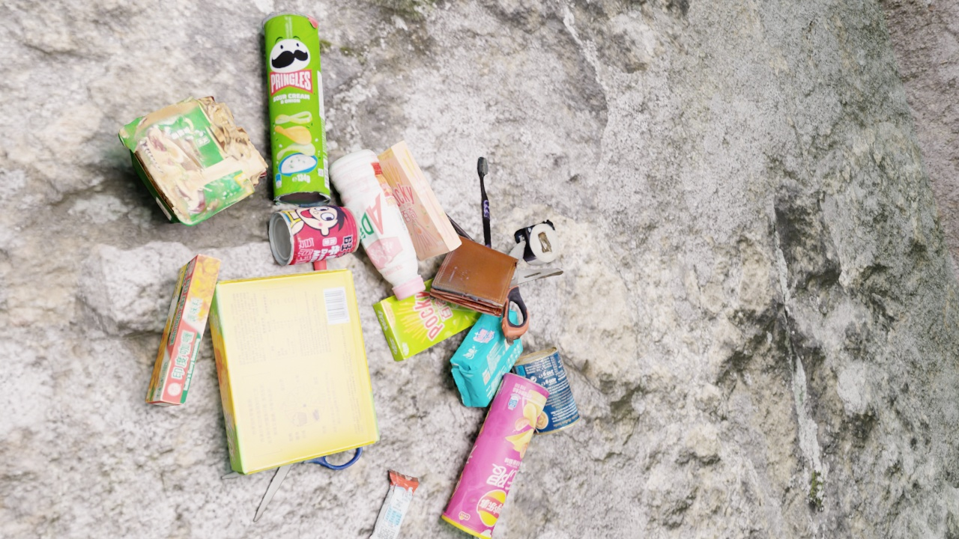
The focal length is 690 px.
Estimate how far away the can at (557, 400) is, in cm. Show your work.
Edge pixels: (532, 352), (560, 430)
Actual size across the view ≈ 12.2 cm
Apparent size = √((560 − 532)² + (430 − 352)²) = 83 px
Distance from the camera = focal length × actual size / apparent size = 690 × 12.2 / 83 = 101.4 cm
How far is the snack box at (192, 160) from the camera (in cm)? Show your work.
Edge pixels: (162, 107), (223, 209)
Actual size across the view ≈ 13.0 cm
Apparent size = √((223 − 162)² + (209 − 107)²) = 119 px
Distance from the camera = focal length × actual size / apparent size = 690 × 13.0 / 119 = 75.4 cm
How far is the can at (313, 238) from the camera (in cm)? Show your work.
Edge pixels: (268, 239), (357, 226)
Actual size across the view ≈ 11.0 cm
Apparent size = √((357 − 268)² + (239 − 226)²) = 90 px
Distance from the camera = focal length × actual size / apparent size = 690 × 11.0 / 90 = 84.3 cm
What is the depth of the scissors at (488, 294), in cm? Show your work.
Edge pixels: (436, 273), (528, 326)
Actual size across the view ≈ 15.0 cm
Apparent size = √((528 − 436)² + (326 − 273)²) = 106 px
Distance from the camera = focal length × actual size / apparent size = 690 × 15.0 / 106 = 97.6 cm
